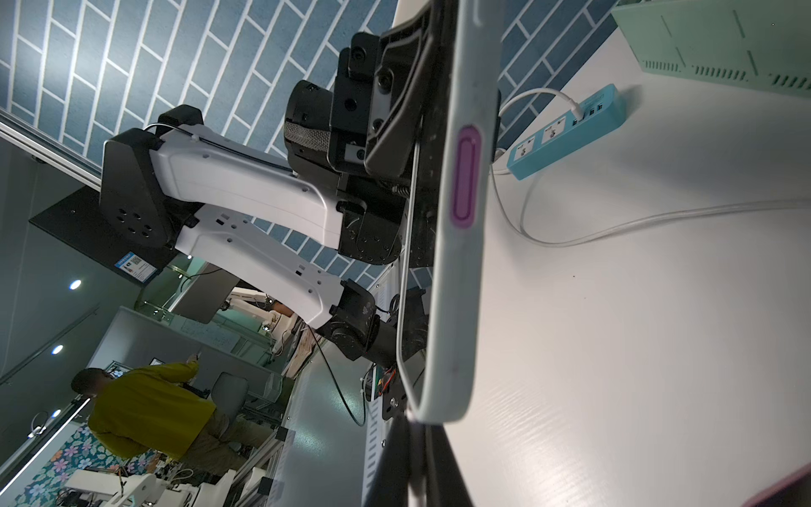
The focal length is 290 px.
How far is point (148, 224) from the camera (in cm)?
34.9
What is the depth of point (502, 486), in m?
0.242
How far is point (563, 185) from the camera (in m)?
0.377
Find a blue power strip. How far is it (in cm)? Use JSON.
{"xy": [567, 134], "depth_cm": 38.2}
